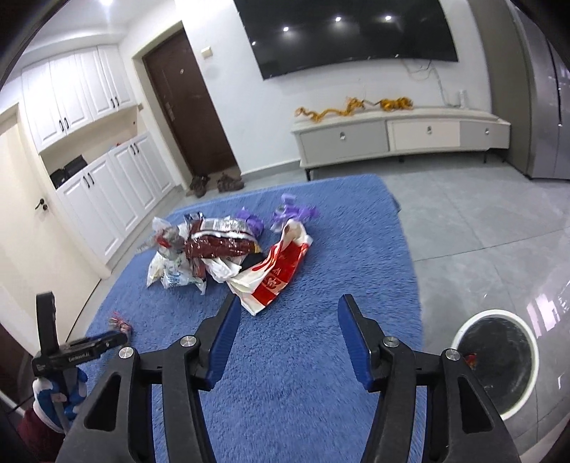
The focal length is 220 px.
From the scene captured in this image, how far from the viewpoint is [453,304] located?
0.583 m

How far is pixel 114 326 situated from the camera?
0.869ft

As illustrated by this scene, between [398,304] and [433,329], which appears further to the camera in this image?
[433,329]

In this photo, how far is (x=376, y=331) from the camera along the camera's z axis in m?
0.083

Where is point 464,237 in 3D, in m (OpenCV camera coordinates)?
(0.797, -0.023, 0.766)

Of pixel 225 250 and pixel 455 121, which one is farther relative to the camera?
pixel 455 121

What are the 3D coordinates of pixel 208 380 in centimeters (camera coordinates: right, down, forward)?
(-2.9, 4.9, 6.4)

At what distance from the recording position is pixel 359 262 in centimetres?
26.9

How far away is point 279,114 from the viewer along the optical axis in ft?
4.943

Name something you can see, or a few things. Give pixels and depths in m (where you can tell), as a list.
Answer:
- round white-rimmed trash bin (499, 360)
- dark door (188, 110): 2.065 m
- red-and-white bag (274, 274): 0.274 m
- white TV cabinet (398, 139): 1.242 m
- wall-mounted TV (349, 32)

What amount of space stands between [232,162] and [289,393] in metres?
2.638

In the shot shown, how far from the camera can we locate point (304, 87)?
1.328 metres

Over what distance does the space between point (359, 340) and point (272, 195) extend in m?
0.428

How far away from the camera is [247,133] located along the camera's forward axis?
164.5cm

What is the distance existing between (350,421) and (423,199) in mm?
1218

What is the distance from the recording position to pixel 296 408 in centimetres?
15.7

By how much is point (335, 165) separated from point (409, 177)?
2.049 ft

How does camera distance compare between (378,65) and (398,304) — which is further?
(378,65)
